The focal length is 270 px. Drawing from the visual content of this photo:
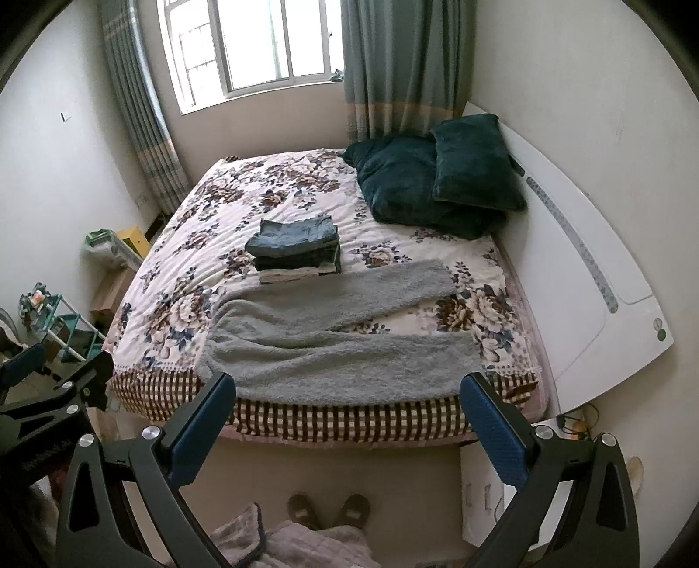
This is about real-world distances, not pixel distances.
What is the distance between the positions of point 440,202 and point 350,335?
2.123 feet

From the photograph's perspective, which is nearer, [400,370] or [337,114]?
[400,370]

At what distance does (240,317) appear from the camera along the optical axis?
0.83 meters

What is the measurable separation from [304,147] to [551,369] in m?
2.03

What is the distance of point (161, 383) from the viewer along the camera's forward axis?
2.280 ft

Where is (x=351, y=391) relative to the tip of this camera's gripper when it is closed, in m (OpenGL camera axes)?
(-0.001, -0.211, -0.557)

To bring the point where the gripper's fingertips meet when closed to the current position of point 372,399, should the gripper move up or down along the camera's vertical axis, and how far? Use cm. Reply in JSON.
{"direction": "down", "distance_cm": 22.7}

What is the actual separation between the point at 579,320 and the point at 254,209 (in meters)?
1.42

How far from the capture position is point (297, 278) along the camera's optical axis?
3.021 ft

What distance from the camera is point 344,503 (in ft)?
2.69

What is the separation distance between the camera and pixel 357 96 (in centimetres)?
136.9

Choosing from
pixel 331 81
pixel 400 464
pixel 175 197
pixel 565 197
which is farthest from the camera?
pixel 175 197

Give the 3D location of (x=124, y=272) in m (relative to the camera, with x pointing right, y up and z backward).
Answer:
(-1.600, 0.180, -1.391)

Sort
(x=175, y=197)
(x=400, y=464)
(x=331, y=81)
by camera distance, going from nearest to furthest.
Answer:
(x=400, y=464) < (x=331, y=81) < (x=175, y=197)

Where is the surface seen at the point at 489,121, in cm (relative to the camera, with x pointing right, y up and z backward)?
(67.0, 86.3, -98.3)

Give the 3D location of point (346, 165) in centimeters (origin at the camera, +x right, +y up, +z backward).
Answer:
(-3.0, 76.9, -144.1)

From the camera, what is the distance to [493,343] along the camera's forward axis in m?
0.76

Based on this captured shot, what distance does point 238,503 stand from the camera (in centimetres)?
80.7

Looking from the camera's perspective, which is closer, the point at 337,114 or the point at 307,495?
the point at 307,495

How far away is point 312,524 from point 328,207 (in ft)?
4.43

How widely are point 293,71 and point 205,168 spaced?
111.2 centimetres

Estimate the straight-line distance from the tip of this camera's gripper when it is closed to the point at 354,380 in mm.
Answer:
609

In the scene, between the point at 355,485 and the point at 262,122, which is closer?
the point at 355,485

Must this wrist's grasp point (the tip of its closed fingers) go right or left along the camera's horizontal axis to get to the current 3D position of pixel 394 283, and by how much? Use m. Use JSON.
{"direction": "right", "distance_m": 0.144}

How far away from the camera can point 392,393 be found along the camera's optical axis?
2.227 ft

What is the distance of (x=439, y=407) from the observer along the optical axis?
2.138 ft

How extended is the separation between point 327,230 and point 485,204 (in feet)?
2.04
